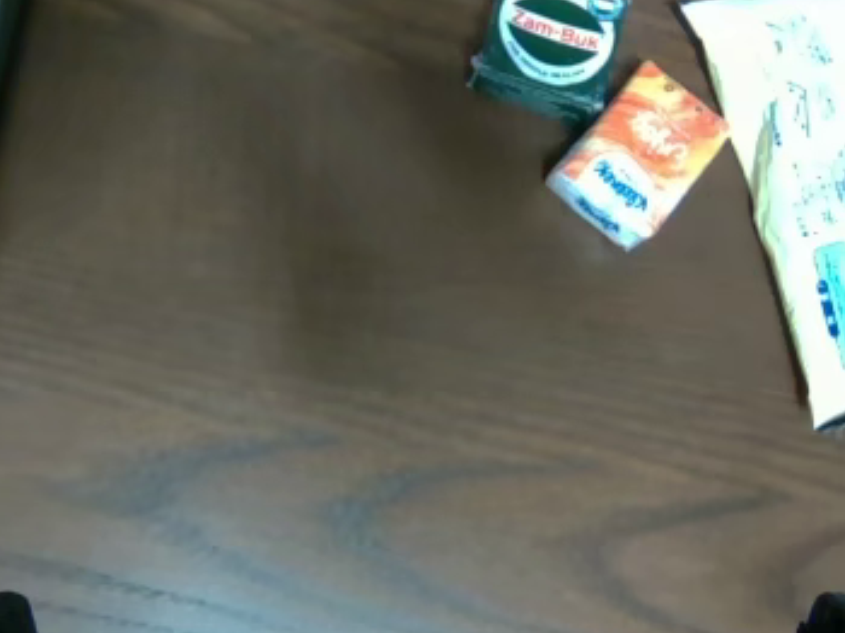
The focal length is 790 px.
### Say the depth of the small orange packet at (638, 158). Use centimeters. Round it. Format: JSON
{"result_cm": 36}

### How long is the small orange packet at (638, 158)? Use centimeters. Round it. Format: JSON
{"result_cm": 8}

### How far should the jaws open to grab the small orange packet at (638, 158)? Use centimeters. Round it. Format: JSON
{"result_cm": 5}

